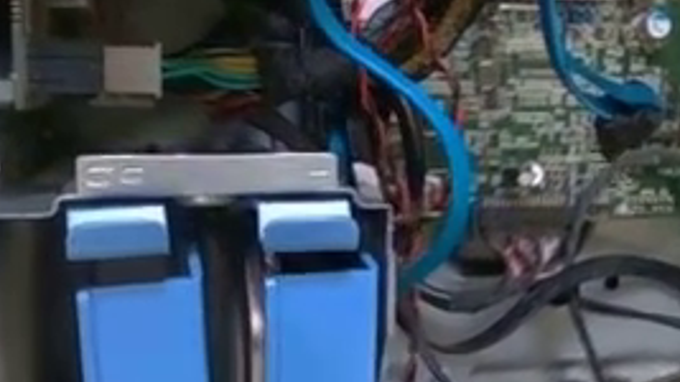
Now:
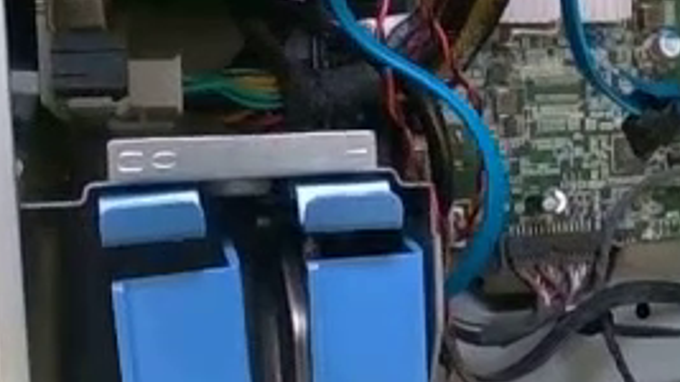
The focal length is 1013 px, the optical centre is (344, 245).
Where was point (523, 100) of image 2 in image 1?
[507, 73]
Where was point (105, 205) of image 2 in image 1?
[74, 218]
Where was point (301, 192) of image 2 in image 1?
[263, 209]
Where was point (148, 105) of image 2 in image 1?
[127, 91]
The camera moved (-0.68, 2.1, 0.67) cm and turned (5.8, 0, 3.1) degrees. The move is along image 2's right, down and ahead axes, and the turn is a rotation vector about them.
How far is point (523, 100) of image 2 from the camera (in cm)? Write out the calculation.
Match in image 1: (507, 73)
Lens distortion: small
Corrected for the turn = (507, 73) rotated by (-5.8, 0, -3.1) degrees = (498, 169)
Parallax in y = 169 − 100 = 69 px
Pixels from centre = 169 − 245 = -76 px
Depth = (focal length × move down − pixels from centre × move ahead) ÷ parallax = (1013 × 2.1 − (-76) × 0.67) ÷ 69 = (2127.3 − (-50.92)) ÷ 69 = 2178.22 ÷ 69 = 31.6 cm
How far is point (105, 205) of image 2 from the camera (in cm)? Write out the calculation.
Match in image 1: (74, 218)
Lens distortion: small
Corrected for the turn = (74, 218) rotated by (-5.8, 0, -3.1) degrees = (75, 335)
Parallax in y = 335 − 205 = 130 px
Pixels from centre = 335 − 245 = 90 px
Depth = (focal length × move down − pixels from centre × move ahead) ÷ parallax = (1013 × 2.1 − 90 × 0.67) ÷ 130 = (2127.3 − 60.3) ÷ 130 = 2067 ÷ 130 = 15.9 cm
